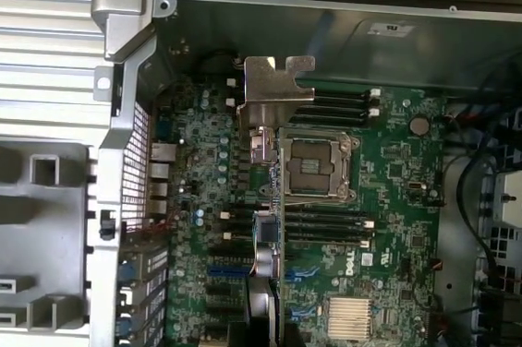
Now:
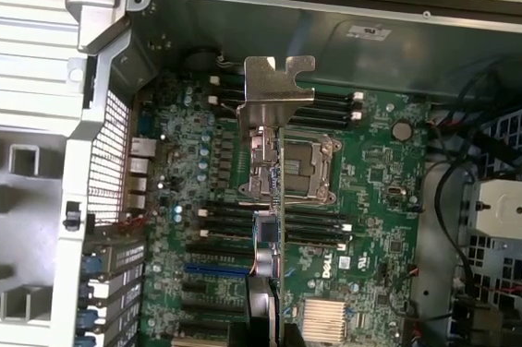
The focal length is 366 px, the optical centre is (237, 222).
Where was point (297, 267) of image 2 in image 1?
[320, 265]
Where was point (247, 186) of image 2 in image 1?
[267, 187]
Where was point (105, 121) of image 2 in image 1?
[133, 128]
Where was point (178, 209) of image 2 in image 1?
[200, 212]
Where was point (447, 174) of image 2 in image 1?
[469, 167]
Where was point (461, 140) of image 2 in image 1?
[480, 133]
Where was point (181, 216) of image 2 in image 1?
[203, 219]
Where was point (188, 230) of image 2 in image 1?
[209, 233]
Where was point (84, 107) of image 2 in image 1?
[112, 115]
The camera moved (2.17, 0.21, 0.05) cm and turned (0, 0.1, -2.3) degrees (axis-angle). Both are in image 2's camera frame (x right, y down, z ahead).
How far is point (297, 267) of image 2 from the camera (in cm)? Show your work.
Same point in image 1: (320, 265)
Lens distortion: small
With the camera's turn undone = (320, 265) rotated by (0, -0.1, 2.3) degrees = (318, 268)
Disparity in x = 318 - 297 = 21 px
Pixels from centre = 318 - 237 = 81 px
Depth = (focal length × move right - pixels from centre × move ahead) / disparity = (366 × 2.17 - 81 × 0.05) / 21 = (794.22 - 4.05) / 21 = 790.17 / 21 = 37.6 cm
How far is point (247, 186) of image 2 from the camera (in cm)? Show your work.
Same point in image 1: (267, 187)
Lens distortion: small
With the camera's turn undone = (267, 187) rotated by (0, -0.1, 2.3) degrees = (268, 188)
Disparity in x = 268 - 247 = 21 px
Pixels from centre = 268 - 237 = 31 px
Depth = (focal length × move right - pixels from centre × move ahead) / disparity = (366 × 2.17 - 31 × 0.05) / 21 = (794.22 - 1.55) / 21 = 792.67 / 21 = 37.7 cm
